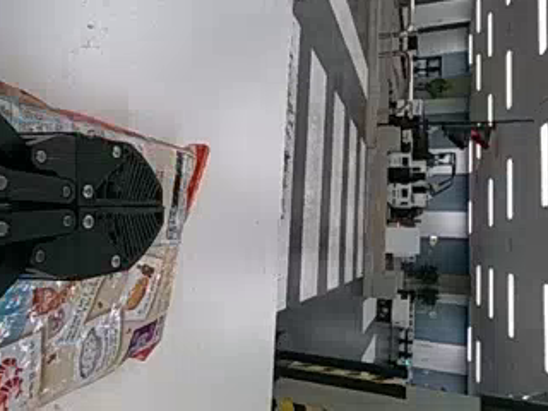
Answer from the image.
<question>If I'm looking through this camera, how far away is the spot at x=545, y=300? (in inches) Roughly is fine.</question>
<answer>around 214 in</answer>
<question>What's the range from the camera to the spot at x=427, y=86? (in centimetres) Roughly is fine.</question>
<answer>around 1410 cm</answer>
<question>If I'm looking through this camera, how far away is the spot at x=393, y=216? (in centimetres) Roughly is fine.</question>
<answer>around 983 cm</answer>
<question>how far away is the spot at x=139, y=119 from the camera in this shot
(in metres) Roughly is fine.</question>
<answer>around 0.30 m</answer>
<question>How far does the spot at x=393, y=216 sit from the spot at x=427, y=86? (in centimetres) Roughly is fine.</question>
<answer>around 702 cm</answer>
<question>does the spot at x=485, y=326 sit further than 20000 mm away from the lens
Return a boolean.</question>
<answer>false</answer>
